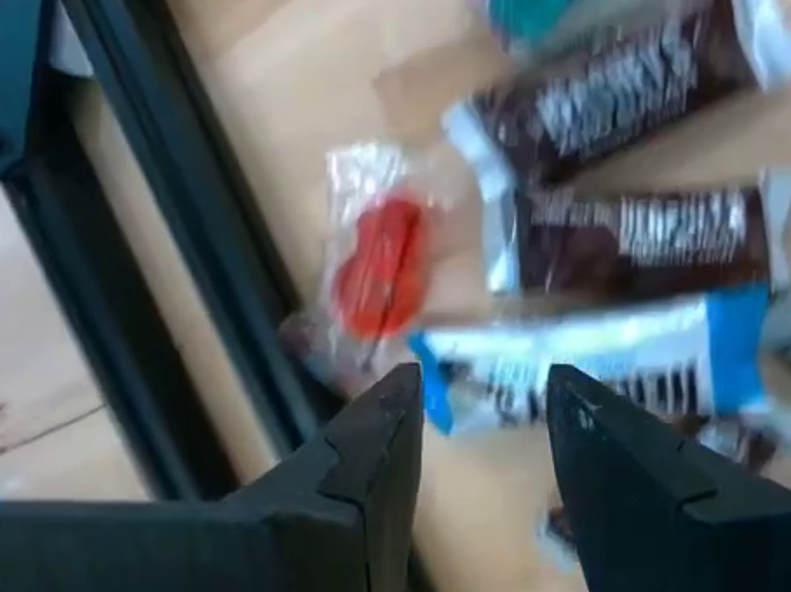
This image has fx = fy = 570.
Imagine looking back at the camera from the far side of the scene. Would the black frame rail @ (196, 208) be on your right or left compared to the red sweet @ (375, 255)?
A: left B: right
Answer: B
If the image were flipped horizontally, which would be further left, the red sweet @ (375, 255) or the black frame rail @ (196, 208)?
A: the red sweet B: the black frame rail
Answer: A
